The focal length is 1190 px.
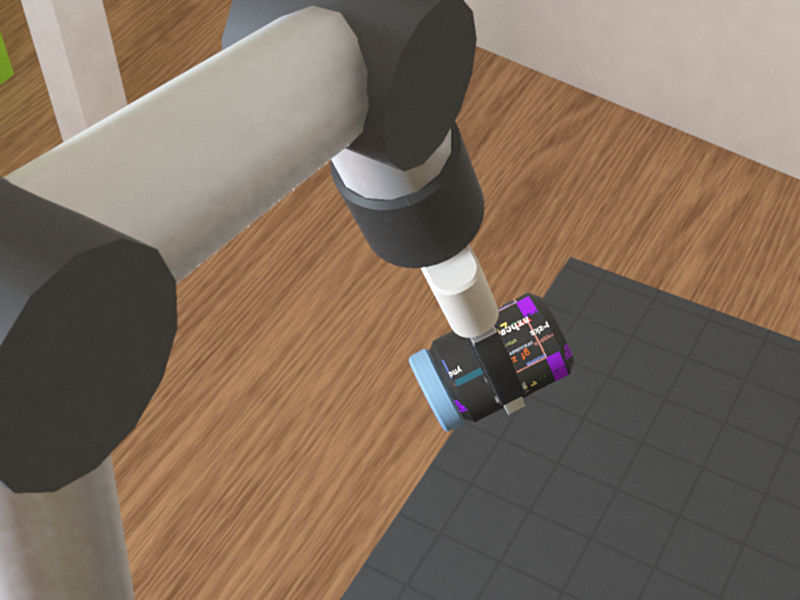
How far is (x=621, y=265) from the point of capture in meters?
2.552

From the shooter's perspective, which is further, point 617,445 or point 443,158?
point 617,445

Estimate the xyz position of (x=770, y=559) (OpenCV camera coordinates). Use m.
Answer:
(0.318, 0.222, 1.021)

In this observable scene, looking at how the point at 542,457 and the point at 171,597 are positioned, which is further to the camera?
the point at 171,597

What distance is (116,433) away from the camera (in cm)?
35.5

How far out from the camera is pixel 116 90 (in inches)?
104.36

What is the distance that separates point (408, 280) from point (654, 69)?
2.645ft

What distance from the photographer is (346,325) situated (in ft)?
8.056

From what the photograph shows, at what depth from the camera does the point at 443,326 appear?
8.026ft

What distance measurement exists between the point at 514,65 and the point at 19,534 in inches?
110.17

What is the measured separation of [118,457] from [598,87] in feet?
4.862

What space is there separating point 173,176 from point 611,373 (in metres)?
0.842

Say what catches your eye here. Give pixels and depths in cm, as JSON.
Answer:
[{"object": "jar", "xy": [463, 376], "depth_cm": 75.9}]

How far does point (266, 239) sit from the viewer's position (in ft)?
8.653

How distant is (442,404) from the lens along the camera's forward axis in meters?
0.763

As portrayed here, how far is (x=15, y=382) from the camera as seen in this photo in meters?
0.306

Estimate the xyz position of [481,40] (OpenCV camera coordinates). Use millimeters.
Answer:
(212, -674, 3093)

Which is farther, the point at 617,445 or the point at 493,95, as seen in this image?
the point at 493,95
